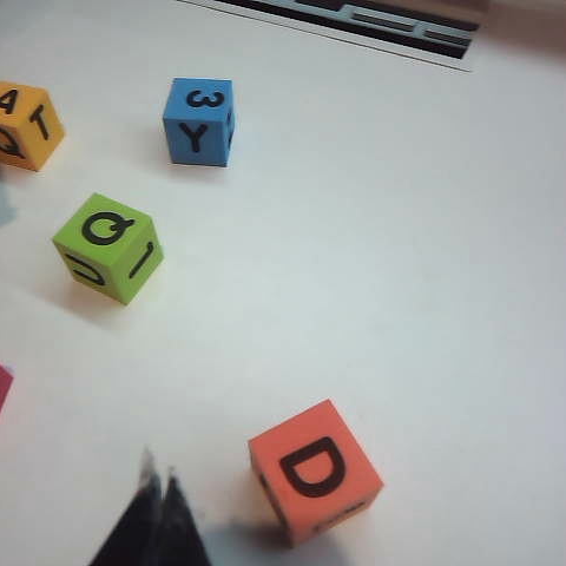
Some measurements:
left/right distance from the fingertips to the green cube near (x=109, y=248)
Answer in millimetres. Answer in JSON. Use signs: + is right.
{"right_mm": -66}
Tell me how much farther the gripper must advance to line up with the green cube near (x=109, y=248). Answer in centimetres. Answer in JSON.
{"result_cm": 25.8}
